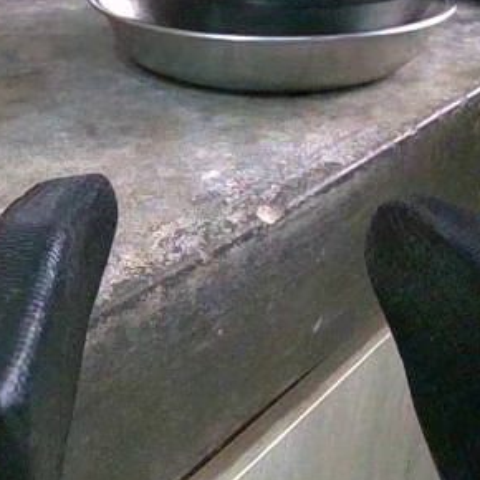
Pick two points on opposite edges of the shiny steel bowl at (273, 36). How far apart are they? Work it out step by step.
True size ~ 13.1 cm
Endpoints: (109, 23), (417, 49)
Size in the image = sqrt((417 - 109)**2 + (49 - 23)**2) = 309 px
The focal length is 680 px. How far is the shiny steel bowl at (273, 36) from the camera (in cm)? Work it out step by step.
Distance = focal length * true size / size in the image = 680 * 13.1 / 309 = 28.8 cm
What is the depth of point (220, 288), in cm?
18.9
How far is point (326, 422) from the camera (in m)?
0.274
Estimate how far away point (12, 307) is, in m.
0.065
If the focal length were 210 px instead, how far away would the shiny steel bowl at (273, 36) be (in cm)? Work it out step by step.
Distance = focal length * true size / size in the image = 210 * 13.1 / 309 = 8.9 cm
